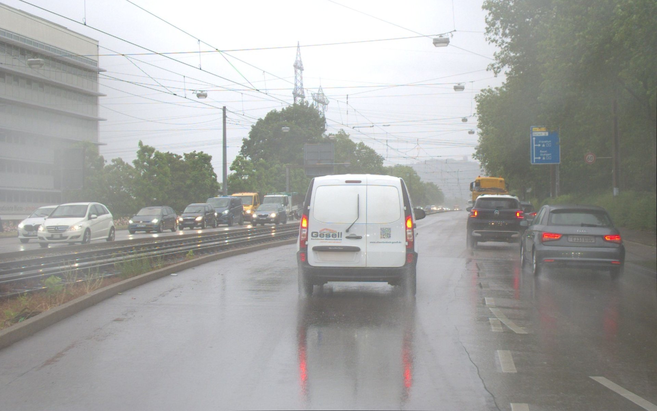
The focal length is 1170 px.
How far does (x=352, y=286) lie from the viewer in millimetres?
16322

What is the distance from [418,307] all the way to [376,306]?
25.4 inches

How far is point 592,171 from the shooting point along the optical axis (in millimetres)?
78786

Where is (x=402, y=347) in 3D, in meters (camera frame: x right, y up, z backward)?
(1.05, -2.00, -16.17)

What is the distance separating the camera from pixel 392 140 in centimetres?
1621

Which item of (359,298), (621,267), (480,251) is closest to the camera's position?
(359,298)

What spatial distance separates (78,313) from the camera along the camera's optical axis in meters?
13.9

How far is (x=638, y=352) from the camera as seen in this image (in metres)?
20.9

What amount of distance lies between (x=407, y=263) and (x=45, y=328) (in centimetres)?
571

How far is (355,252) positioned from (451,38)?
105ft

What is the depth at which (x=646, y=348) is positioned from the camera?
2092 centimetres

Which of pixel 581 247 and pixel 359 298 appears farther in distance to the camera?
pixel 581 247

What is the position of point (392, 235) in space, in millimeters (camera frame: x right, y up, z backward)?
(914, -465, -16257)

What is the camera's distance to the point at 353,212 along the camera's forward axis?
53.3 feet

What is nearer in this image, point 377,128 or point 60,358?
point 60,358

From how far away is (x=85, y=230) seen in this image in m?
42.4

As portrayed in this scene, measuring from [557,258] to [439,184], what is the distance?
19.0 feet

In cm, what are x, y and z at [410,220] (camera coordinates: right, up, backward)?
(116, -27, -1625)

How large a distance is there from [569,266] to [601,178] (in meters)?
53.9

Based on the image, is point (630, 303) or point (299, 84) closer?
point (299, 84)

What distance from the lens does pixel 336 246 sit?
16.3m

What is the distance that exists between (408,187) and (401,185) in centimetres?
11

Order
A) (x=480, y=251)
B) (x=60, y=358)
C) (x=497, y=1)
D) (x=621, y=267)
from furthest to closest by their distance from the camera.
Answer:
(x=497, y=1) → (x=480, y=251) → (x=621, y=267) → (x=60, y=358)
